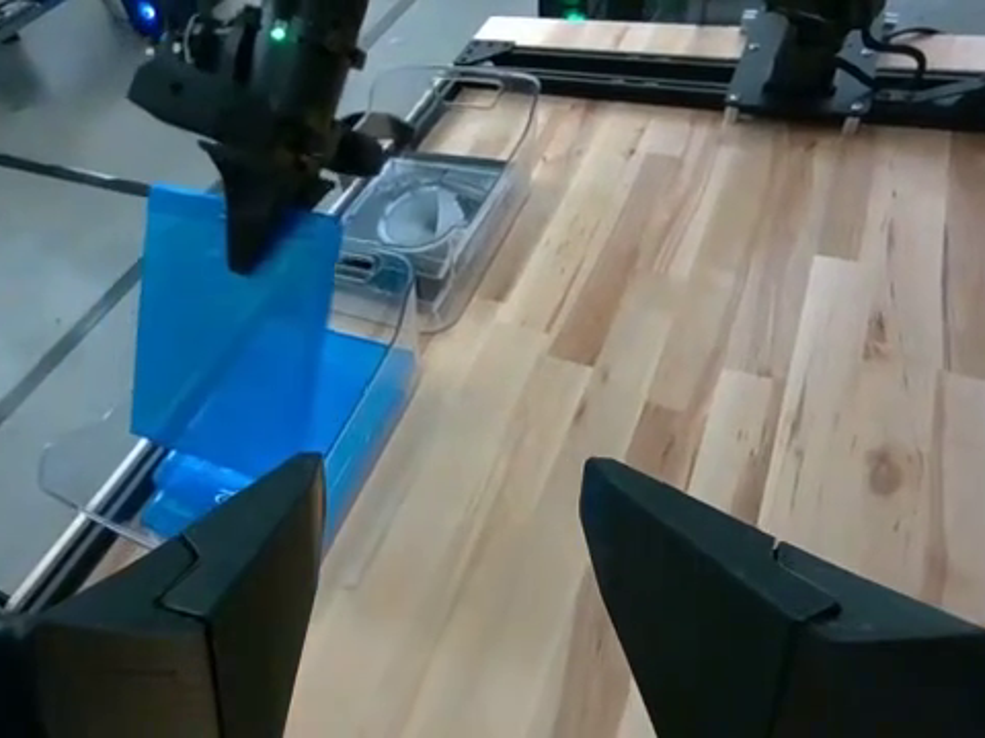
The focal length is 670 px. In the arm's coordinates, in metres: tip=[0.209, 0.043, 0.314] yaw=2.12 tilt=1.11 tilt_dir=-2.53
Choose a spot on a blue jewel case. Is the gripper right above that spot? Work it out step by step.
Blue jewel case: pixel (232, 310)
Where the gripper would land: below the image
Error right in the image ≈ -0.145 m
Error up in the image ≈ 0.266 m
Image right, in the arm's axes = (cos(yaw), sin(yaw)) = (cos(2.12), sin(2.12)) = (-0.522, 0.853)
Image up, in the arm's axes = (-sin(yaw), cos(yaw)) = (-0.853, -0.522)
Move = error right * image right + error up * image up = -0.145 * (-0.522, 0.853) + 0.266 * (-0.853, -0.522) = (-0.151, -0.263) m
New position = tip + move = (0.209, 0.043) + (-0.151, -0.263) = (0.058, -0.220) m
Length of the move = sqrt((-0.151)^2 + (-0.263)^2) = 0.303 m
Lined up (within 0.02 m)? 0.303 >= 0.02, so no
